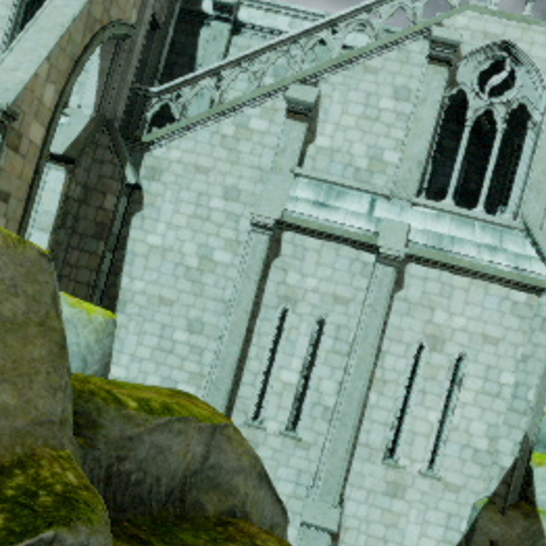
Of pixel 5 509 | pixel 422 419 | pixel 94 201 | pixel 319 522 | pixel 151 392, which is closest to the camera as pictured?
pixel 5 509

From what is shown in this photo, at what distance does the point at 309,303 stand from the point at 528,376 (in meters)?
5.43

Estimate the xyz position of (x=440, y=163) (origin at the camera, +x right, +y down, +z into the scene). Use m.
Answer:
(5.86, -3.76, 23.69)

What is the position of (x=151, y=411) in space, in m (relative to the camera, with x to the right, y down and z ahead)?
(-1.35, 1.55, 7.30)

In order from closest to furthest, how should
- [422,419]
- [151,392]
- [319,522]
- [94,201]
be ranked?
[151,392] → [319,522] → [422,419] → [94,201]

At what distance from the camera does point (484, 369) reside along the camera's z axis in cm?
1597

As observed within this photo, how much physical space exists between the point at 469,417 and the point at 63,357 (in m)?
12.2

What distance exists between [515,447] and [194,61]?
14.4m

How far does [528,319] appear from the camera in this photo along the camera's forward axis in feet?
52.6

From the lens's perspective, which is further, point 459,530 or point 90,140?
point 90,140

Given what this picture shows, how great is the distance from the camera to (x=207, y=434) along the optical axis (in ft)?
26.1

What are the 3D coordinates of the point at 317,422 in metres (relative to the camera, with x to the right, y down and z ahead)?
(1.09, 3.67, 16.10)

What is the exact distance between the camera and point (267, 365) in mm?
16547

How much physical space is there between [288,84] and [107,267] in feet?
22.3

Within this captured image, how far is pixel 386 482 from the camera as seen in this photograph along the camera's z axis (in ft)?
52.0

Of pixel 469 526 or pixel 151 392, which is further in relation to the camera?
pixel 469 526

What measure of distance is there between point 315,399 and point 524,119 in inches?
417

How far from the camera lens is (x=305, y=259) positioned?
16.5m

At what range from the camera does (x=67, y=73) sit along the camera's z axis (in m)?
14.7

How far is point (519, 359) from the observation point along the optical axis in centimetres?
1594

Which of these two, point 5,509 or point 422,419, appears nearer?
point 5,509

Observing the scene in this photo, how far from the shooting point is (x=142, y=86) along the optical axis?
59.3 feet

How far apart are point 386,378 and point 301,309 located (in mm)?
2661
